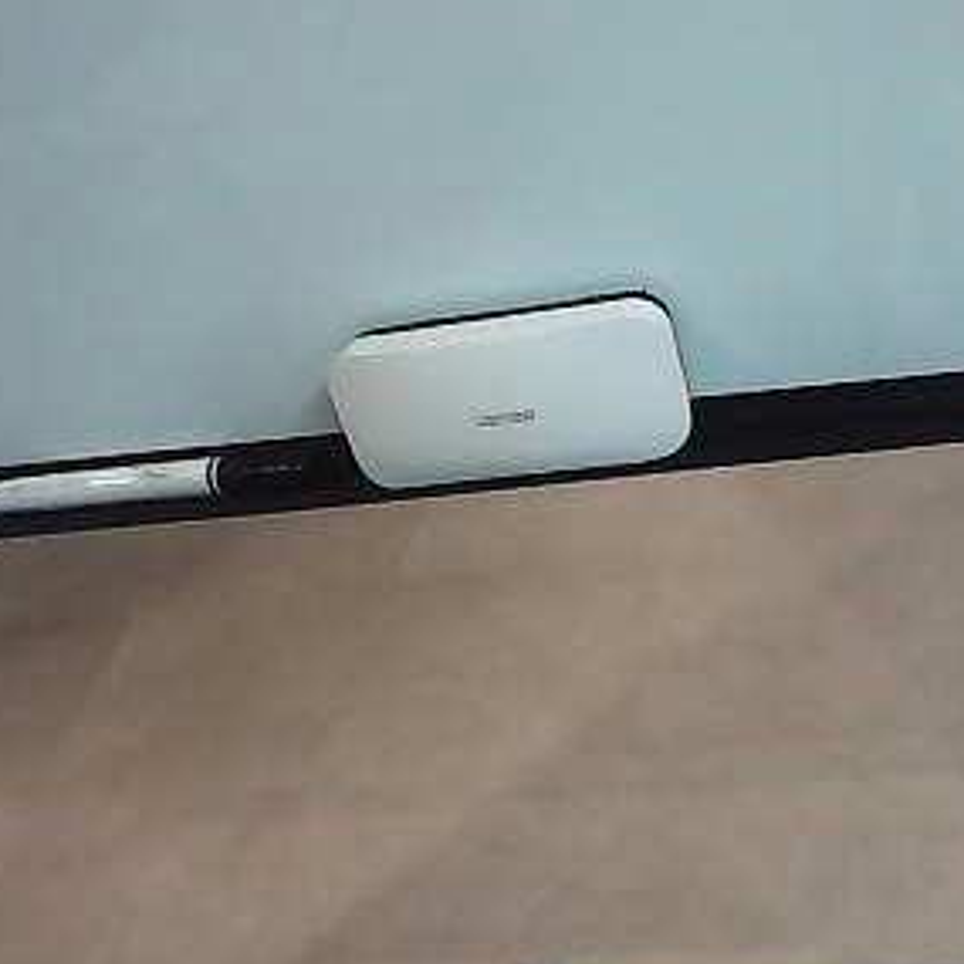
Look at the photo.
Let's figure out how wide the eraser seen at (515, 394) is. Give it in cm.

about 6.0 centimetres

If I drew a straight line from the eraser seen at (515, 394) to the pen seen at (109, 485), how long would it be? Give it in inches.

about 7.1 inches

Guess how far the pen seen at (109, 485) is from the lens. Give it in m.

about 0.607 metres

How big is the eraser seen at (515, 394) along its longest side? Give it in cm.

about 13.1 centimetres

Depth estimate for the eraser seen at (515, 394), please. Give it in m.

about 0.547 metres

